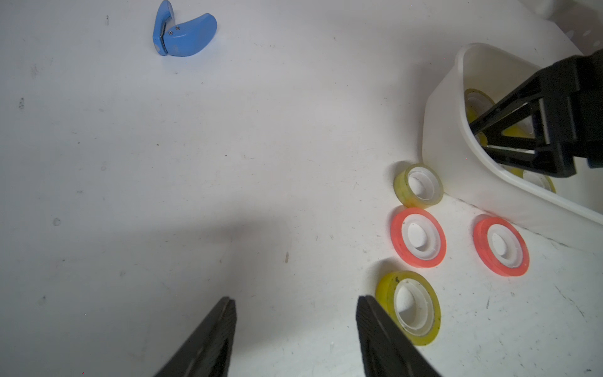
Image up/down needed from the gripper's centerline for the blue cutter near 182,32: Up.
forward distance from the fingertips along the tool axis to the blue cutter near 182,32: 7.5 in.
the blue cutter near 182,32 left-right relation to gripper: Left.
